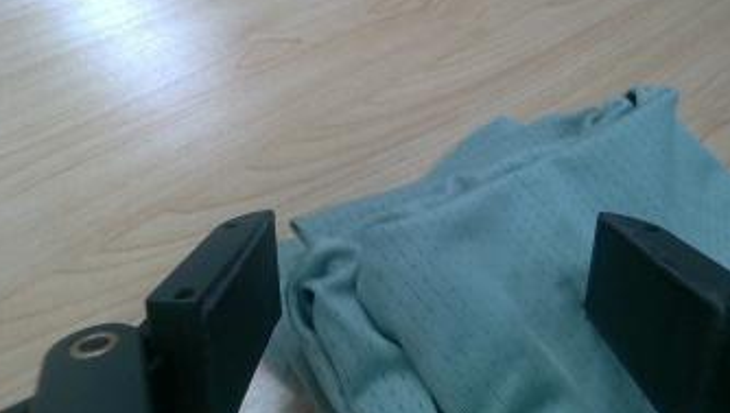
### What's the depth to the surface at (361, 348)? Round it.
9 cm

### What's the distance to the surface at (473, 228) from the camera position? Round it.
9 cm

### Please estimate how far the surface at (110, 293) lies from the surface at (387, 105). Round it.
12 cm

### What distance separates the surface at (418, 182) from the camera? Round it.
16 cm

